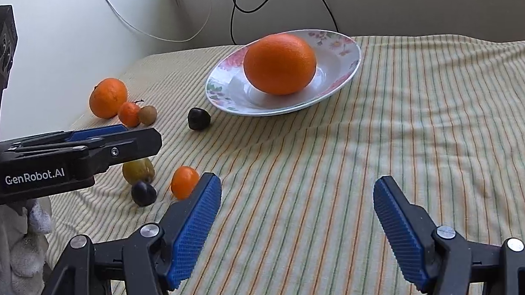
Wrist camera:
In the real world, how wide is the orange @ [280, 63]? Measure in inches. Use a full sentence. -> The real width of the orange @ [280, 63] is roughly 3.0 inches.
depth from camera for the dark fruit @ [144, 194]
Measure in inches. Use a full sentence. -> The distance between the lens and the dark fruit @ [144, 194] is 7.7 inches.
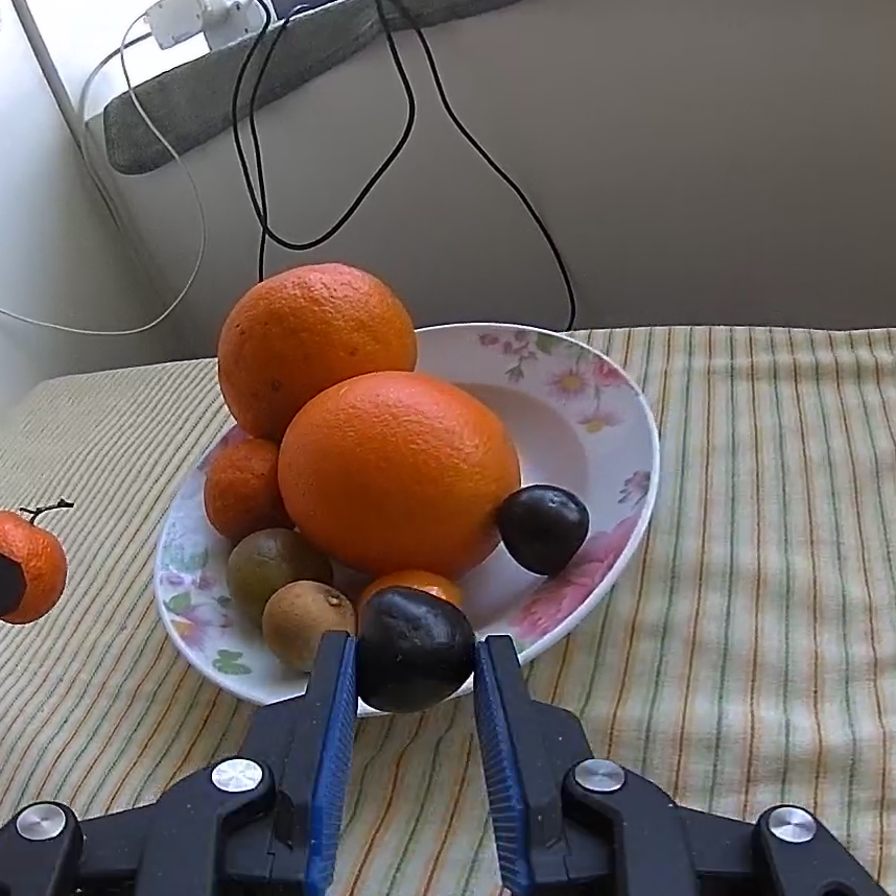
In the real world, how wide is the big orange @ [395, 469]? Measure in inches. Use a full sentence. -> The real width of the big orange @ [395, 469] is roughly 2.7 inches.
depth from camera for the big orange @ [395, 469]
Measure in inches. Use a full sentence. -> The distance between the lens and the big orange @ [395, 469] is 6.8 inches.
